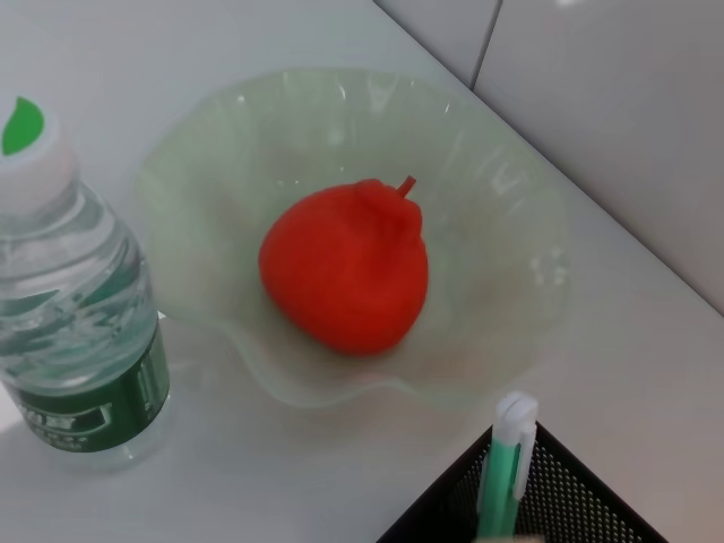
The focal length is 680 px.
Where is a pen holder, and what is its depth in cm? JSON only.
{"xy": [567, 503], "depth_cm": 23.0}
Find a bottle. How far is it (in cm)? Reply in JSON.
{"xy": [84, 372], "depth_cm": 23.0}
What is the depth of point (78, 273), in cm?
20.5
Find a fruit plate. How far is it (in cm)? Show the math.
Position in the image: (287, 135)
Opposite edges: (149, 239), (565, 236)
Apparent size = √((565 - 149)² + (239 - 236)²) = 416 px
Actual size ≈ 22.3 cm
Distance = focal length × actual size / apparent size = 680 × 22.3 / 416 = 36.5 cm
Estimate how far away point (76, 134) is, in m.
0.414
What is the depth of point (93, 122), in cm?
42.2
